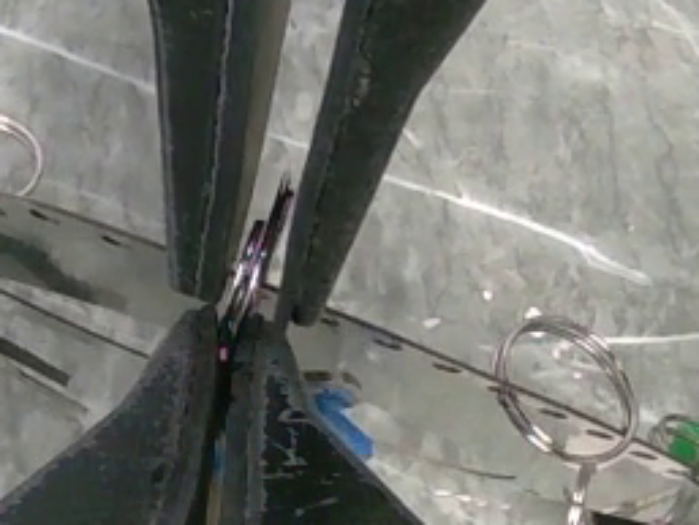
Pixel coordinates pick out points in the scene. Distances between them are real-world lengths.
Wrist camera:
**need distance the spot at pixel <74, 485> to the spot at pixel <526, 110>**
Looks like 278 mm.

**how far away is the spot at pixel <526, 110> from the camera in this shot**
The spot at pixel <526, 110> sits about 351 mm away.

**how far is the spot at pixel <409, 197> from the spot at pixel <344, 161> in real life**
Around 230 mm.

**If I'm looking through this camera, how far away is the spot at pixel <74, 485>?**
I'd say 90 mm.

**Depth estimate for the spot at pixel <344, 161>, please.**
It's roughly 121 mm from the lens.

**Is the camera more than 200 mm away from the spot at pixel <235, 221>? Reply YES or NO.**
NO.

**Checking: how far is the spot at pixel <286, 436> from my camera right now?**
Looks like 102 mm.

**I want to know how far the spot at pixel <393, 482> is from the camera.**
I'd estimate 325 mm.

